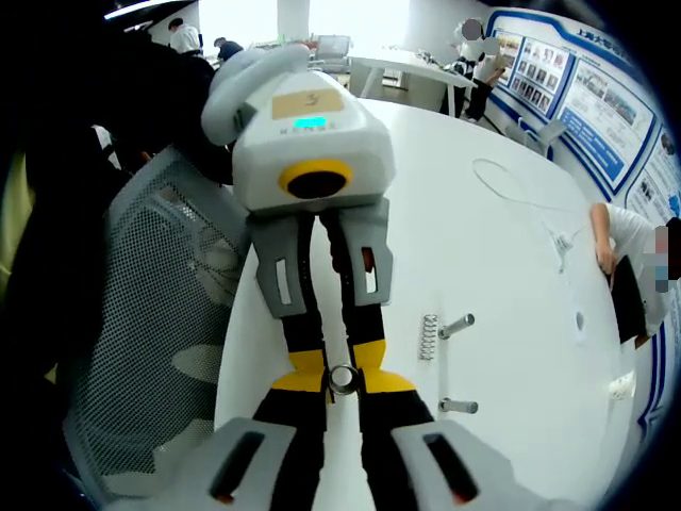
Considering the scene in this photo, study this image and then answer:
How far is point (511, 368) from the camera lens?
8.31 inches

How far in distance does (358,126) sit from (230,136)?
0.187ft

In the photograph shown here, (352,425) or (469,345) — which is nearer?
(352,425)

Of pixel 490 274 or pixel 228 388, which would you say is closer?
pixel 228 388

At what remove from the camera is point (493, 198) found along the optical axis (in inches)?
14.63

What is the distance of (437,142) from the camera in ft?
1.518

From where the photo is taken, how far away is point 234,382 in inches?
7.70

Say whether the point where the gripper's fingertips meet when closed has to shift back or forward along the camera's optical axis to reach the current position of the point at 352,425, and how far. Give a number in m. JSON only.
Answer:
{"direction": "forward", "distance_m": 0.058}

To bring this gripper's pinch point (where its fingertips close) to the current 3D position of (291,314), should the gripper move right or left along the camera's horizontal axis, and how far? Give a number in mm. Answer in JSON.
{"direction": "left", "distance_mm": 34}

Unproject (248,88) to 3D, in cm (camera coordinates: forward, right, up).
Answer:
(6.4, -3.9, 7.0)

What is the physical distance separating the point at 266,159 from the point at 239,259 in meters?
0.247

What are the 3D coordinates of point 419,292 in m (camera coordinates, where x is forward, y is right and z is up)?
(0.262, 0.092, -0.036)

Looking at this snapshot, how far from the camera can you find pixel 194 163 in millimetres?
191

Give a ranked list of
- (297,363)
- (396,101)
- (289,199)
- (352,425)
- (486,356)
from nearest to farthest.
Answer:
(289,199) < (297,363) < (352,425) < (486,356) < (396,101)

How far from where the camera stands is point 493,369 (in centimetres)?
21.2

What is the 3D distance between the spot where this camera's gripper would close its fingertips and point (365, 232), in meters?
0.080

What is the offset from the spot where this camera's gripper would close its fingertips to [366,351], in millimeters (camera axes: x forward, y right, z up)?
(0, 9, 9)

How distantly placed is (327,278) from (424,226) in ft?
0.541

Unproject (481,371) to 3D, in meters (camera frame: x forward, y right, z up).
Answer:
(0.213, 0.167, -0.132)

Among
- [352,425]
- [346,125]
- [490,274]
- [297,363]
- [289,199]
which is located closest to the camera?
[346,125]

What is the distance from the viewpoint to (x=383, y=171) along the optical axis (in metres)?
0.088

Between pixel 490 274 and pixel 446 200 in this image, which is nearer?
pixel 490 274

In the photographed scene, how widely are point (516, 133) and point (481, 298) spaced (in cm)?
252.9

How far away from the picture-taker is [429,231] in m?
0.312

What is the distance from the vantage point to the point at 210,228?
0.237 meters

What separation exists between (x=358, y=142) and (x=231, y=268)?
257 millimetres

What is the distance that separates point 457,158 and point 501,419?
1.686ft
